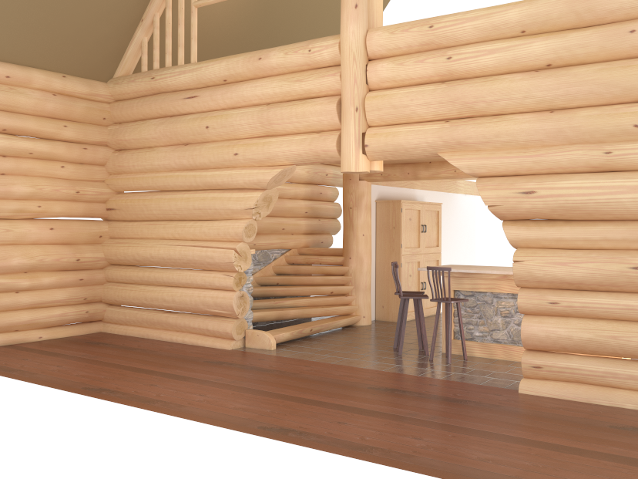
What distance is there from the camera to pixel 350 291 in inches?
512

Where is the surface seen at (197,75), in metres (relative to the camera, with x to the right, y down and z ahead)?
(-1.92, -2.58, 10.82)

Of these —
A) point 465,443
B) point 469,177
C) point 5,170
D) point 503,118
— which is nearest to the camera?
point 465,443

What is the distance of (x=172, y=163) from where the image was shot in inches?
438

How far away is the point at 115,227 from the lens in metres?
12.1

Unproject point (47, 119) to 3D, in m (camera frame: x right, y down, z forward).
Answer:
(-4.42, -1.96, 11.19)

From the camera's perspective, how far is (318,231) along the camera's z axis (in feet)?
46.7

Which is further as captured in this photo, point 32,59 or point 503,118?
point 32,59

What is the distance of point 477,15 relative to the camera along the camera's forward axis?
26.5 ft

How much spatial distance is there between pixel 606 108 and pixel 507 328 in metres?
3.60

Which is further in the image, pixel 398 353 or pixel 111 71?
pixel 111 71

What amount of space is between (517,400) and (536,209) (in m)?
2.11

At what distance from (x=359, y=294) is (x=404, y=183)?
9.82 ft

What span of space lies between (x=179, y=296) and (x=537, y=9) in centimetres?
677

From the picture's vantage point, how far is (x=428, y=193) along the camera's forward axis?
15.6 m

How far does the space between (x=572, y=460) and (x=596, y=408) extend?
178 centimetres

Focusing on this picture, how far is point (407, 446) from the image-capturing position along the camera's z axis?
19.0ft

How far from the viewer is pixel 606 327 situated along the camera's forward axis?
23.7 feet

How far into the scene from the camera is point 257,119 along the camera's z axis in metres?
10.0

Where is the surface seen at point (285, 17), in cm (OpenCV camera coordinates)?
(-68, -452, 1389)

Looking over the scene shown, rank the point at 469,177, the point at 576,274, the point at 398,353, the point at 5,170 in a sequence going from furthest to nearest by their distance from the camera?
the point at 469,177 > the point at 5,170 > the point at 398,353 > the point at 576,274

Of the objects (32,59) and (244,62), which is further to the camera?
(32,59)

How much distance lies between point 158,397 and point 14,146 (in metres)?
5.37
